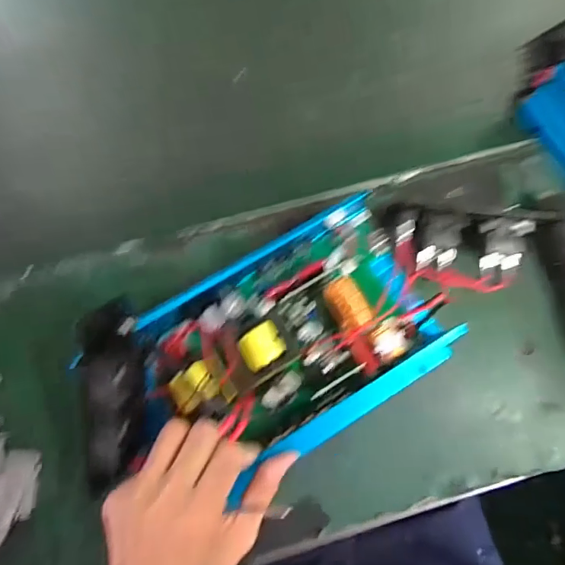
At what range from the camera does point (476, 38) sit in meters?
1.385

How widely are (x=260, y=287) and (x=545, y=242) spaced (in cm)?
26.1

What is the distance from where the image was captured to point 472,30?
138.5 centimetres

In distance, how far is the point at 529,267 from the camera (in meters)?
0.398

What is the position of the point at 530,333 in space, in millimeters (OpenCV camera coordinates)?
(222, 46, 395)

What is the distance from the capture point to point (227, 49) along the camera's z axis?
1.137m

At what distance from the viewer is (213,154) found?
4.220ft

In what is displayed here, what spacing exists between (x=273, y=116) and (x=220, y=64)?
0.653ft

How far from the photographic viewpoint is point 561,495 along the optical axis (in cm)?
100.8

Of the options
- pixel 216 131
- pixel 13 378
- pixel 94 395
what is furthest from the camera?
pixel 216 131

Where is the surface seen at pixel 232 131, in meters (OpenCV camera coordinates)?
(-0.143, -0.432, 1.264)

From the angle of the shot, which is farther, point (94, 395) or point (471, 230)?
point (471, 230)

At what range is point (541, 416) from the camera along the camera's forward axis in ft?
1.245

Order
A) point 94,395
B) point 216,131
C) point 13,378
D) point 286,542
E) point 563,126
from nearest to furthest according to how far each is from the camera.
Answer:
1. point 94,395
2. point 286,542
3. point 13,378
4. point 563,126
5. point 216,131

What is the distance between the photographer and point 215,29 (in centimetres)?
111.1

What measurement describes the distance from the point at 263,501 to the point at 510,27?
5.064ft

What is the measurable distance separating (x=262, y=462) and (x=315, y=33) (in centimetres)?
124.2

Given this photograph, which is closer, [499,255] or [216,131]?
[499,255]

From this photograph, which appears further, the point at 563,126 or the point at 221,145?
the point at 221,145

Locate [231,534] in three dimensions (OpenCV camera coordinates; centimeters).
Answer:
(-3.3, 16.0, 28.0)

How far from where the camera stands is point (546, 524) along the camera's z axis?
1009 mm

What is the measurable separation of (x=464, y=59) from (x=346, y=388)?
1.444 meters

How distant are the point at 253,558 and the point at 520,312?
30.5 centimetres
